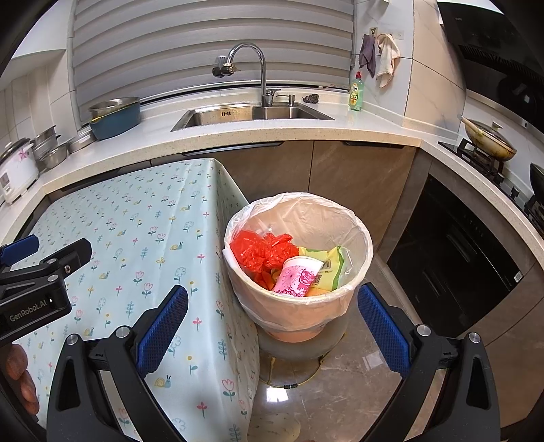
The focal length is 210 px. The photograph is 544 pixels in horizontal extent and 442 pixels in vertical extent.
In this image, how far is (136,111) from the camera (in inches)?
28.06

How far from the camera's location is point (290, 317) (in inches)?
11.95

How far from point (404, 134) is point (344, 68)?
26.59 inches

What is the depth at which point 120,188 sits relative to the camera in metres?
0.45

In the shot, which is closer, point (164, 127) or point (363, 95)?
point (164, 127)

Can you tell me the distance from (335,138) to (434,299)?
0.83 meters

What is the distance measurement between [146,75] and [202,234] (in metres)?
1.08

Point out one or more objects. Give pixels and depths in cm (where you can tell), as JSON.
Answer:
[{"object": "crumpled red plastic bag", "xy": [262, 249], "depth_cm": 34.3}, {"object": "wok", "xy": [490, 139]}, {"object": "yellow-green snack packet", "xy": [328, 269], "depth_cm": 35.0}, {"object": "dark oven", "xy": [452, 258], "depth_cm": 62.5}, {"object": "round bin", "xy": [299, 306], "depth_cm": 26.4}, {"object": "pink paper cup", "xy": [298, 275], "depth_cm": 32.5}]

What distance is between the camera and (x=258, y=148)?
1.953ft

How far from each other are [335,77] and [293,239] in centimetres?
110.8

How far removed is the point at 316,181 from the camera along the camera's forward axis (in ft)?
2.39

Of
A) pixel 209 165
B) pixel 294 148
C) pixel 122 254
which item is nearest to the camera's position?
pixel 122 254

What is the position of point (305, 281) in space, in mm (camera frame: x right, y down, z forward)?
(50, 80, 314)

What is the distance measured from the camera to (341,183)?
2.484 feet

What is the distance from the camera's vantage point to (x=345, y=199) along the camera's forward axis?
2.689 feet

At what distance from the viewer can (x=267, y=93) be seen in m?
0.87

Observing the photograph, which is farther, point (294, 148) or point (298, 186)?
point (298, 186)

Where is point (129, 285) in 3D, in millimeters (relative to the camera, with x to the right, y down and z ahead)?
(-203, 79, 241)
